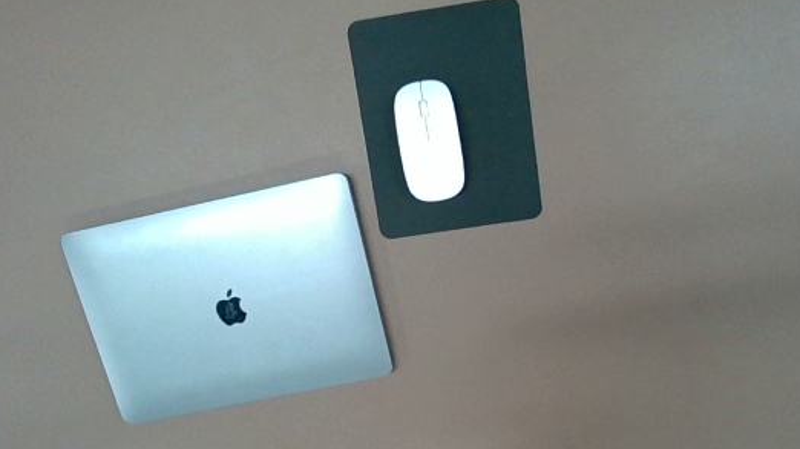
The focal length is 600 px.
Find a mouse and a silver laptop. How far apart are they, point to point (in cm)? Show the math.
Mouse: at (426, 123), depth ≈ 56.2 cm
Silver laptop: at (239, 299), depth ≈ 61.3 cm
Difference across the image ≈ 25.7 cm
Depth difference = 61.3 − 56.2 = 5.1 cm
Distance = √(difference across the image² + depth difference²) = √(25.7² + 5.1²) = 26.2 cm
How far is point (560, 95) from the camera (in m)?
0.573
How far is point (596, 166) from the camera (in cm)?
58.7
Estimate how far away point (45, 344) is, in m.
0.633
